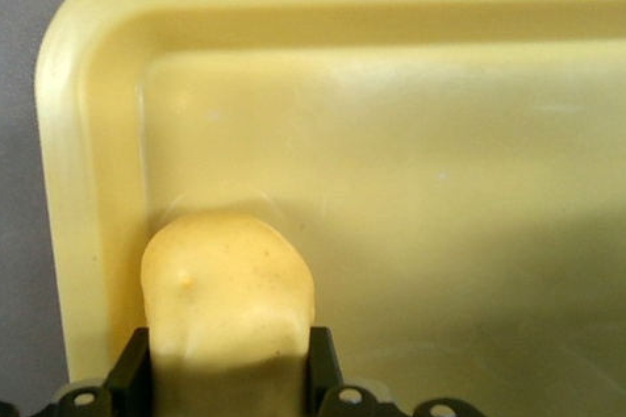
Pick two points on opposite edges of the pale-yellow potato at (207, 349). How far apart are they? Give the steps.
Actual span ≈ 4.5 cm
Opposite edges: (151, 354), (310, 342)
Apparent span = √((310 - 151)² + (354 - 342)²) = 159 px
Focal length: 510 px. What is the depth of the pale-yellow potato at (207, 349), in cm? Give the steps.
Distance from the camera = focal length × actual span / apparent span = 510 × 4.5 / 159 = 14.4 cm
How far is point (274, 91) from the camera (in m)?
0.182
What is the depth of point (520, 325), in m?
0.200
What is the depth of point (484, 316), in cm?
19.9
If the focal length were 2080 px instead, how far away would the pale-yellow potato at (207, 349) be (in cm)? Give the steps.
Distance from the camera = focal length × actual span / apparent span = 2080 × 4.5 / 159 = 58.9 cm
